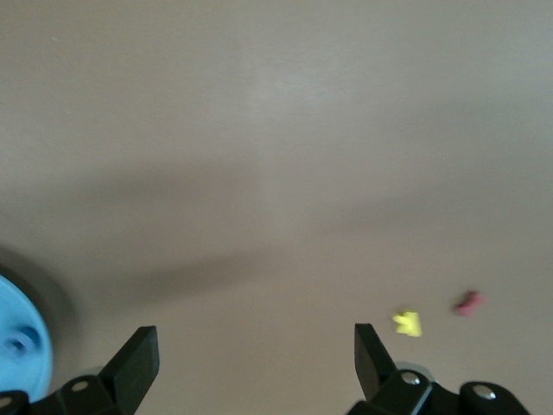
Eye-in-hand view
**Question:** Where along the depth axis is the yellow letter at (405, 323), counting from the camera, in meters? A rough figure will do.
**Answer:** 0.39

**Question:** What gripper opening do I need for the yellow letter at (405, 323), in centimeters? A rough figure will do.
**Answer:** 3

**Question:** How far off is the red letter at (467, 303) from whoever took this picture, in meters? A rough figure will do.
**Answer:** 0.40

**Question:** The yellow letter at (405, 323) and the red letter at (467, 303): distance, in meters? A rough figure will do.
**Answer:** 0.08

